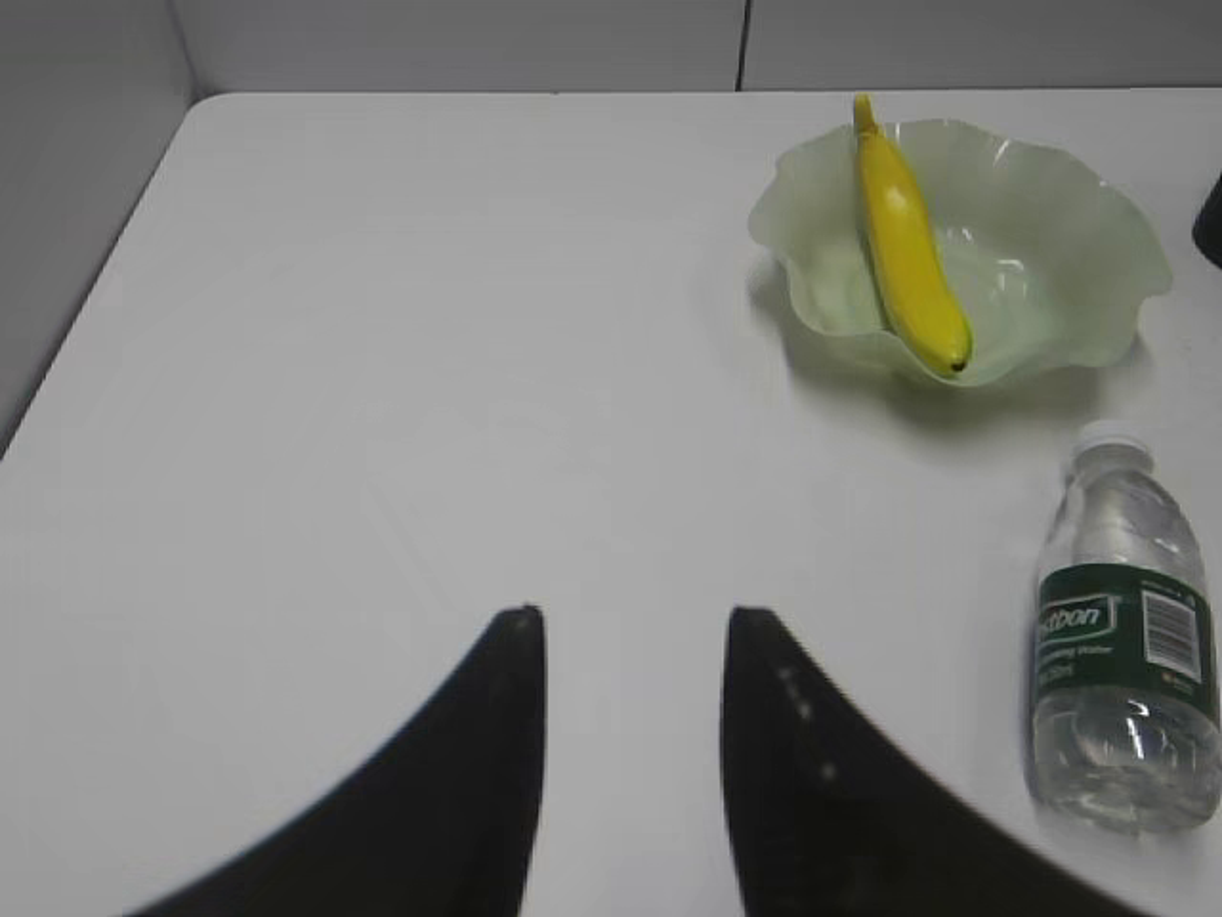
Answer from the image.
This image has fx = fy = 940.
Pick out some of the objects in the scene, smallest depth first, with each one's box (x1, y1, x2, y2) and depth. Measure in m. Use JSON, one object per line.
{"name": "clear plastic water bottle", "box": [1031, 422, 1222, 833], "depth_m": 0.317}
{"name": "yellow banana", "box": [853, 94, 972, 376], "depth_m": 0.470}
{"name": "pale green bowl", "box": [748, 120, 1172, 388], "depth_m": 0.535}
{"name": "black object", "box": [1193, 178, 1222, 267], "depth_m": 0.564}

